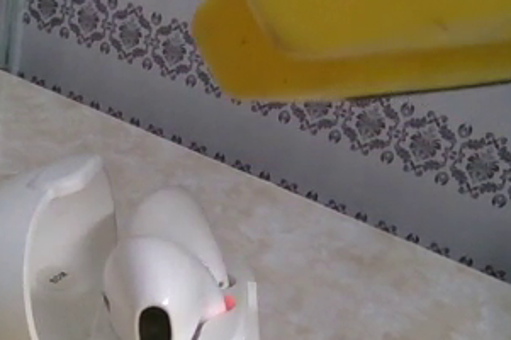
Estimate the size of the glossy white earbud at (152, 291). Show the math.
True span ≈ 1.4 cm
Edge pixels: (112, 251), (196, 335)
Span in the image = √((196 - 112)² + (335 - 251)²) = 119 px
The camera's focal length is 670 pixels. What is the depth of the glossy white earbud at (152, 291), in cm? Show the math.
Depth = focal length × true span / span in the image = 670 × 1.4 / 119 = 7.9 cm
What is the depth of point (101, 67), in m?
0.83
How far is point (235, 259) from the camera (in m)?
0.57
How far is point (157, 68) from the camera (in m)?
0.80
